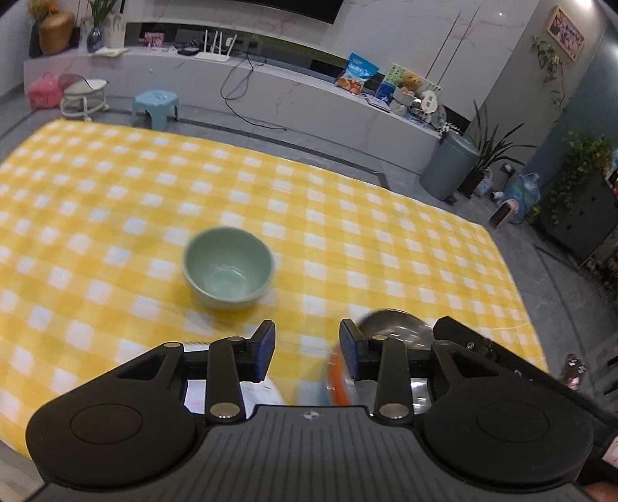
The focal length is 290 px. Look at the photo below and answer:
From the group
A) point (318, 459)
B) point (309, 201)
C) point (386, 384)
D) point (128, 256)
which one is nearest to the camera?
point (318, 459)

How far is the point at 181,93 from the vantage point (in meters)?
1.29

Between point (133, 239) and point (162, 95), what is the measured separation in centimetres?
119.9

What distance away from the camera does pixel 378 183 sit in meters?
1.42

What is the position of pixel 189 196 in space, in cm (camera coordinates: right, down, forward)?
(-16.9, -8.7, 37.7)

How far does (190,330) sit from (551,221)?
2.87 meters

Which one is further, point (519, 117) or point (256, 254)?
point (519, 117)

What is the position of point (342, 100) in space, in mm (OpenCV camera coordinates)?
(178, -847, 1382)

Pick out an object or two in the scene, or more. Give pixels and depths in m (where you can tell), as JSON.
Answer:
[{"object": "green bowl", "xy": [229, 269], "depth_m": 0.310}, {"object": "white plate", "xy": [247, 394]}, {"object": "orange-rimmed dish", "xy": [335, 377]}]

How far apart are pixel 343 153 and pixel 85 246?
1436 mm

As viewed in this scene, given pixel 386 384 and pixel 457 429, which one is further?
pixel 386 384

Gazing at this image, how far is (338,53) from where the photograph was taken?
137.2 centimetres

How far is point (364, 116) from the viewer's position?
1448mm

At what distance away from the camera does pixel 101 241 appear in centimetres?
28.0

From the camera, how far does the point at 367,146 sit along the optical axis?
158.3 cm

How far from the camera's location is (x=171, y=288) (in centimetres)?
28.1

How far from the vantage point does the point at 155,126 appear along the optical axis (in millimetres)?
1084

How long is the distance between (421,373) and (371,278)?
1.004 ft
